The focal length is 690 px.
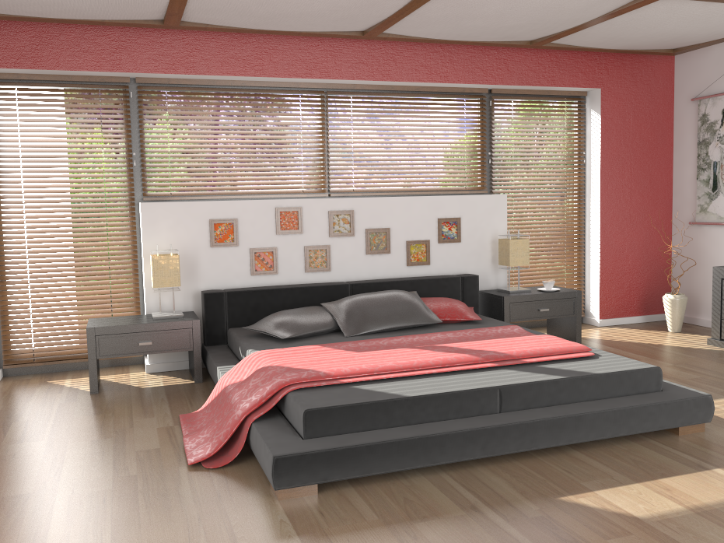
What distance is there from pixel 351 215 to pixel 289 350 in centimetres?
167

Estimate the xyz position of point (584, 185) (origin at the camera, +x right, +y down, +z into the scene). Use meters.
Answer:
(2.03, -0.78, 6.32)

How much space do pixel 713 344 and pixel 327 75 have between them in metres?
3.59

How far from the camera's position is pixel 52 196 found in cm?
481

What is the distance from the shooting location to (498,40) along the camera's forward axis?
5306 mm

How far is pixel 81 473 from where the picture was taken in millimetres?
3030

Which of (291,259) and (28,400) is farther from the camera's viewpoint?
(291,259)

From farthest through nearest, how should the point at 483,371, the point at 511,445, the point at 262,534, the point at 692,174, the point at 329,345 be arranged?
the point at 692,174 → the point at 329,345 → the point at 483,371 → the point at 511,445 → the point at 262,534

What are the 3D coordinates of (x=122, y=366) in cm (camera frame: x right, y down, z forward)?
(-178, 70, 509)

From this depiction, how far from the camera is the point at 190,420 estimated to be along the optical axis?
145 inches

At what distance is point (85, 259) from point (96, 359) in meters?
0.90

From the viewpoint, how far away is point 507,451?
3.02 metres

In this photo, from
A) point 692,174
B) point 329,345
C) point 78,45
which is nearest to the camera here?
point 329,345

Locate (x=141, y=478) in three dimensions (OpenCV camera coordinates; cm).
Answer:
(-95, 89, 296)

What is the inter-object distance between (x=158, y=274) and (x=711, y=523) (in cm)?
342

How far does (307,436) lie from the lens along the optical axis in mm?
2869

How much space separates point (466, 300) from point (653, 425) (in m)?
2.29

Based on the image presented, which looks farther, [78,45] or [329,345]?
[78,45]

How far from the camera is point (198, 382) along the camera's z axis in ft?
14.9

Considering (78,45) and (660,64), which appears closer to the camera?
(78,45)

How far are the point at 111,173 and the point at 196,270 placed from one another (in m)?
0.94

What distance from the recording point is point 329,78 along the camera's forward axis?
5.22m

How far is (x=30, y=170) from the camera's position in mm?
4755
